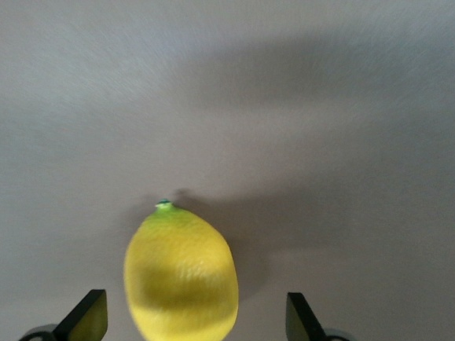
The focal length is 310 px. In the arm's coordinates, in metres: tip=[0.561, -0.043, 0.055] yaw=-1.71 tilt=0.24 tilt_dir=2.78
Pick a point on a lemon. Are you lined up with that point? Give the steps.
Lemon: pixel (181, 281)
Going straight down, the gripper lands at: (197, 307)
Error right in the picture: about -0.005 m
Error up in the picture: about 0.023 m
Picture right, in the arm's axes = (cos(yaw), sin(yaw)) = (cos(-1.71), sin(-1.71)) = (-0.139, -0.990)
Picture up, in the arm's axes = (-sin(yaw), cos(yaw)) = (0.990, -0.139)
Move = error right * picture right + error up * picture up = -0.005 * (-0.139, -0.990) + 0.023 * (0.990, -0.139) = (0.023, 0.002) m
New position = tip + move = (0.561, -0.043) + (0.023, 0.002) = (0.584, -0.041) m
Distance to move = sqrt(0.023^2 + 0.002^2) = 0.023 m
Lined up (within 0.02 m)? 0.023 >= 0.02, so no
